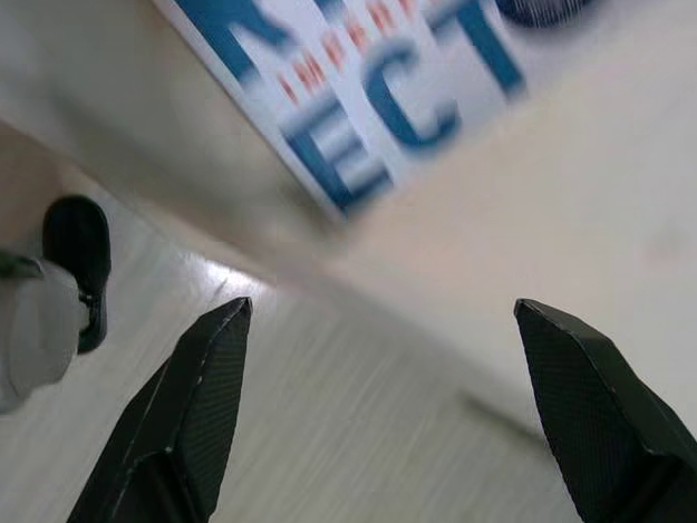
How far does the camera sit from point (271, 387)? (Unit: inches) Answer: 26.2 inches.
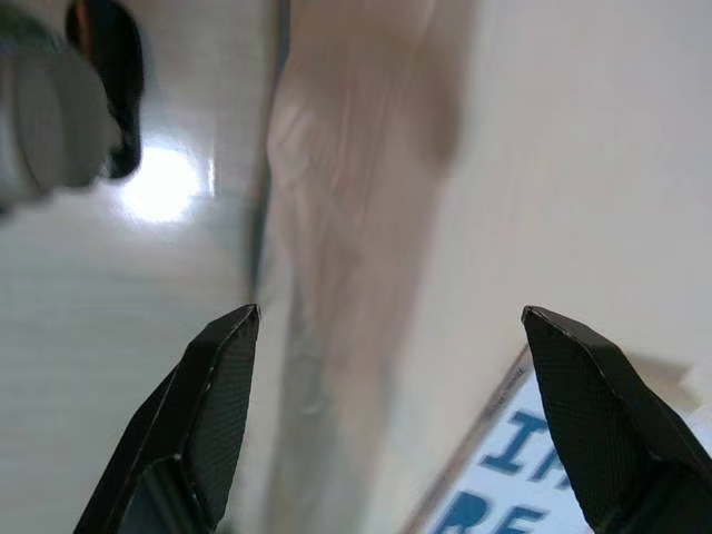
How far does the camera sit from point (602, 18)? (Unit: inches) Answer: 5.6 inches.
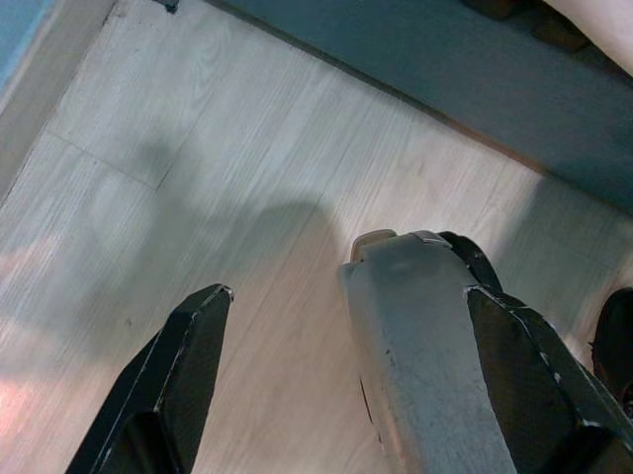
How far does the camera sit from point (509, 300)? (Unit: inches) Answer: 3.7 inches.
